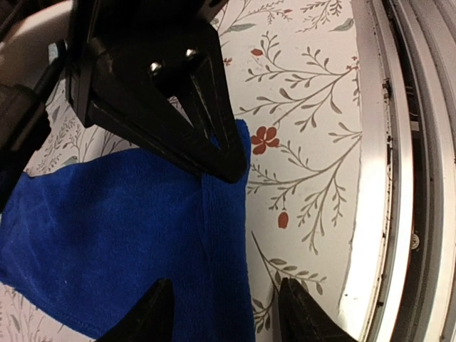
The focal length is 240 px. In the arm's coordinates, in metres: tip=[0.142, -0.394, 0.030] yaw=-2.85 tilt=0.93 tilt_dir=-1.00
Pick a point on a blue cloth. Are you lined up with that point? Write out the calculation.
Blue cloth: at (92, 231)
Spot straight below the gripper: (230, 289)
Error right in the picture: about -0.112 m
Error up in the picture: about 0.031 m
Picture right, in the arm's axes = (cos(yaw), sin(yaw)) = (cos(-2.85), sin(-2.85)) = (-0.958, -0.287)
Picture up, in the arm's axes = (-sin(yaw), cos(yaw)) = (0.287, -0.958)
Move = error right * picture right + error up * picture up = -0.112 * (-0.958, -0.287) + 0.031 * (0.287, -0.958) = (0.116, 0.002) m
Target = tip + move = (0.142, -0.394) + (0.116, 0.002) = (0.258, -0.392) m
Distance to move = sqrt(0.116^2 + 0.002^2) = 0.116 m
Lined up (within 0.02 m)? 0.116 >= 0.02, so no
